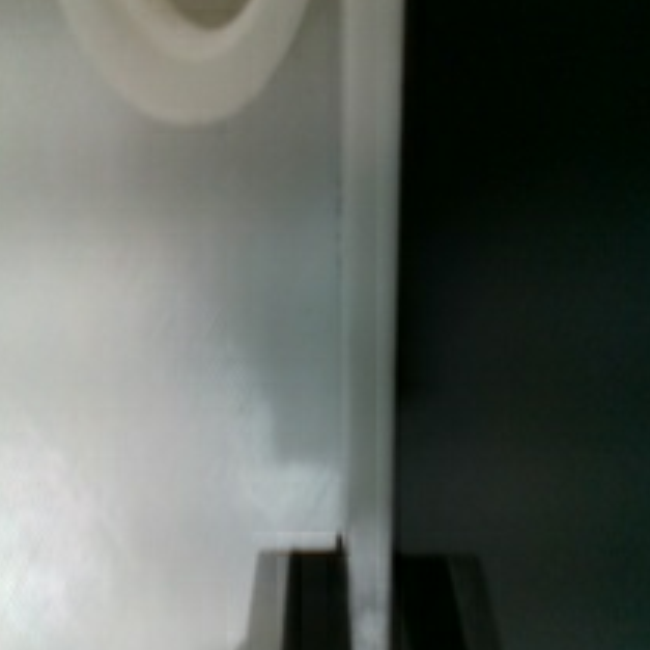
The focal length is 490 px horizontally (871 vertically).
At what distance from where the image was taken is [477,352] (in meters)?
0.12

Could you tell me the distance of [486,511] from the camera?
5.08 inches

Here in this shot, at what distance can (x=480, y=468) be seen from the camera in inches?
4.99

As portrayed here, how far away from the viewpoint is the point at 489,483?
127 mm
